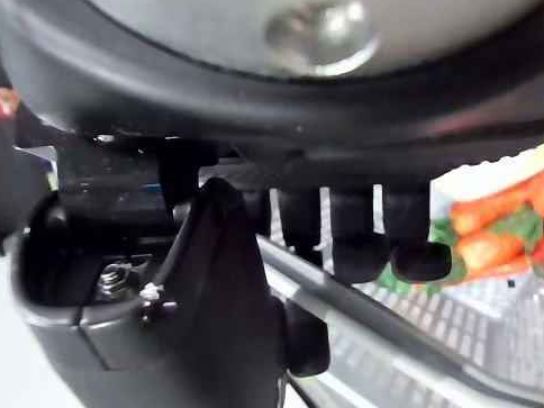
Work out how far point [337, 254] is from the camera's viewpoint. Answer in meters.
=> 0.125
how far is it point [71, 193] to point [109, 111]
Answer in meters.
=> 0.019
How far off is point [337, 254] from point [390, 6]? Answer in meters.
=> 0.094
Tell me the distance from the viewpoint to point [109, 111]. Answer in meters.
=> 0.053
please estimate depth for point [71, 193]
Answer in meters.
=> 0.062
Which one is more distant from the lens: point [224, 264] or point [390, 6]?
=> point [224, 264]
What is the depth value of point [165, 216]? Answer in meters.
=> 0.062
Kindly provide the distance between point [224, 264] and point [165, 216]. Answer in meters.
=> 0.014
